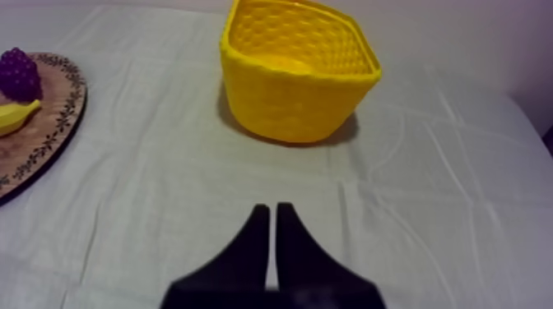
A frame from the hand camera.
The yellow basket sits 30.1 cm from the camera.
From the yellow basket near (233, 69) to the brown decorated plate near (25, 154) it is 25.4 cm.
